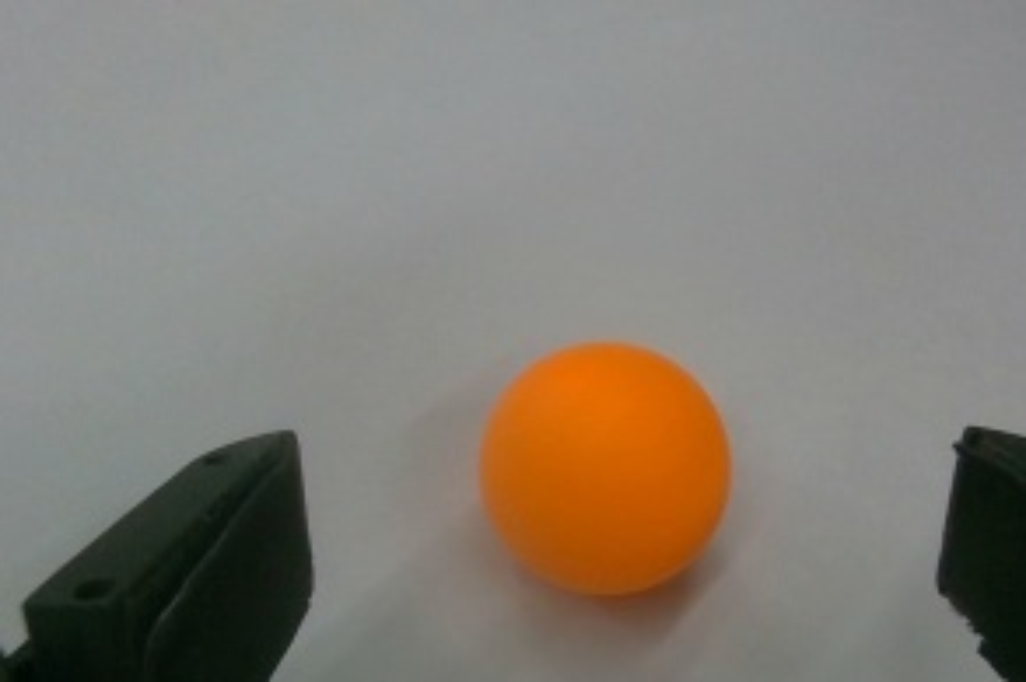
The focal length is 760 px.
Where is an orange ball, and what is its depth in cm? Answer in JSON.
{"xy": [607, 466], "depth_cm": 10.4}
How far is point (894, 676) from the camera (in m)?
0.127
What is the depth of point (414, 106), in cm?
20.0
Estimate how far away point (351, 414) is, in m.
0.142
